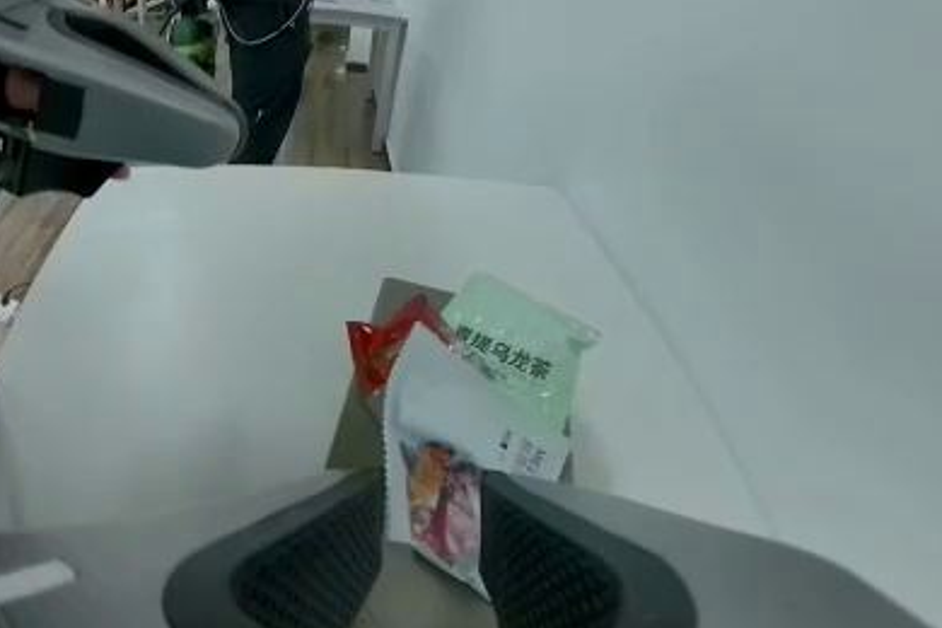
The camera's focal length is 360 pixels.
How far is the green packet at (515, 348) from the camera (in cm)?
20.7
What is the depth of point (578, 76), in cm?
46.9
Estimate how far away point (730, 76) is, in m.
0.259
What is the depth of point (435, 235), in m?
0.382
